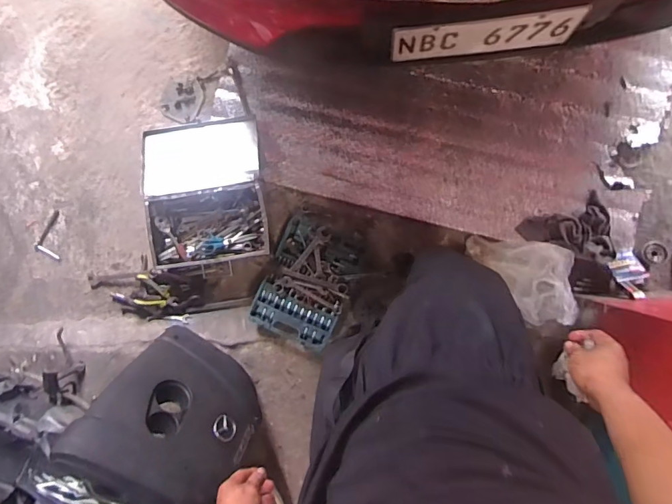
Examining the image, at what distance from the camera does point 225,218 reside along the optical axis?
142.6 cm

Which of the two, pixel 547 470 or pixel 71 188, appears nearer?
pixel 547 470

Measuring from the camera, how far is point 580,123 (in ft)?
4.703

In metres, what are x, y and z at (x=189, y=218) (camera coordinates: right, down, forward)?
(-0.497, -0.114, 1.452)

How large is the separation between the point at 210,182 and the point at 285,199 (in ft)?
0.850

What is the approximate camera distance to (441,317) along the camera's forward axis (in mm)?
664

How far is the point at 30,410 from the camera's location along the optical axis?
1.135m

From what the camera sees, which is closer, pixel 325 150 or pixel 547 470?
pixel 547 470

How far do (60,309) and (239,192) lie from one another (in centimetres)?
79.7

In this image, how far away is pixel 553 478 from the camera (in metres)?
0.397

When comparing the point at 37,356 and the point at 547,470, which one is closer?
the point at 547,470

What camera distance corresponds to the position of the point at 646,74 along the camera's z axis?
1.437 meters

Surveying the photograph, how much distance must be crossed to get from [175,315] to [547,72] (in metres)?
1.452

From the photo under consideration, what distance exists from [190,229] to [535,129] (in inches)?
46.43

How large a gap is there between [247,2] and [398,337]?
3.477ft

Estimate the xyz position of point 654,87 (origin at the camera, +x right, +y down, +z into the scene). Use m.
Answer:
(1.009, -0.521, 1.444)

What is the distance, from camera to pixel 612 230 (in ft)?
4.590

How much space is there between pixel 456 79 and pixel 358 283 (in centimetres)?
73.4

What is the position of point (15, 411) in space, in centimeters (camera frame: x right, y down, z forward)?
(-87.0, 43.3, 113.8)

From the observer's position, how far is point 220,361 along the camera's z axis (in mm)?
1393

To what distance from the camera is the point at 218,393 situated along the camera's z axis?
1.286m
